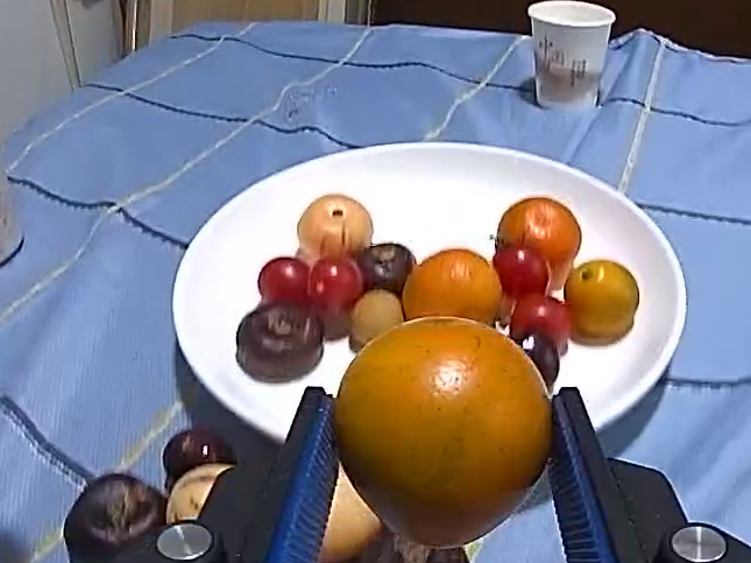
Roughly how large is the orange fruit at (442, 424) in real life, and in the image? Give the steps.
Physical size ≈ 3.6 cm
Edge pixels: (375, 340), (512, 511)
Apparent size = √((512 − 375)² + (511 − 340)²) = 219 px
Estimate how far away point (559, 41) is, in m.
0.57
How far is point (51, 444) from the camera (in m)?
0.29
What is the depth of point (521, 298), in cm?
34.2
